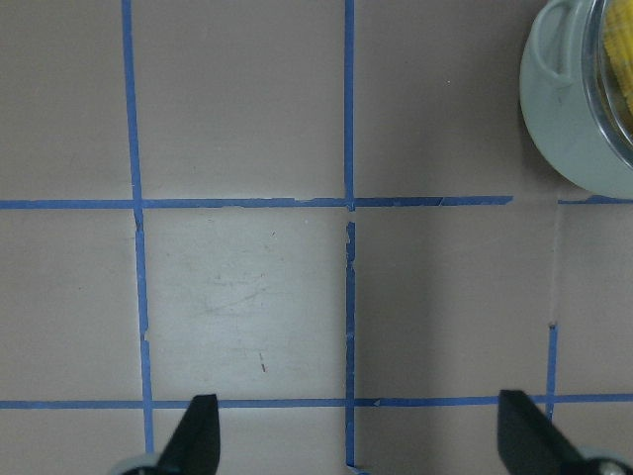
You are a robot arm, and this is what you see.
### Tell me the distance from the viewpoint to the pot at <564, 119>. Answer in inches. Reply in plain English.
From the look of it, the pot at <564, 119> is 17.0 inches from the camera.

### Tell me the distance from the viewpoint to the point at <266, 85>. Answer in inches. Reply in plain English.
From the look of it, the point at <266, 85> is 20.0 inches from the camera.

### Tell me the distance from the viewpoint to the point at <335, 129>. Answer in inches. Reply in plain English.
From the look of it, the point at <335, 129> is 20.2 inches from the camera.

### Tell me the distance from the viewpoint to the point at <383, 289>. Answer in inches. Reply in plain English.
From the look of it, the point at <383, 289> is 21.2 inches from the camera.

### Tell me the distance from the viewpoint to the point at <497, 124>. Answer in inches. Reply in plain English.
From the look of it, the point at <497, 124> is 20.2 inches from the camera.

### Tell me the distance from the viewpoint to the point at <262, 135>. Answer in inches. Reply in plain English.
From the look of it, the point at <262, 135> is 20.2 inches from the camera.

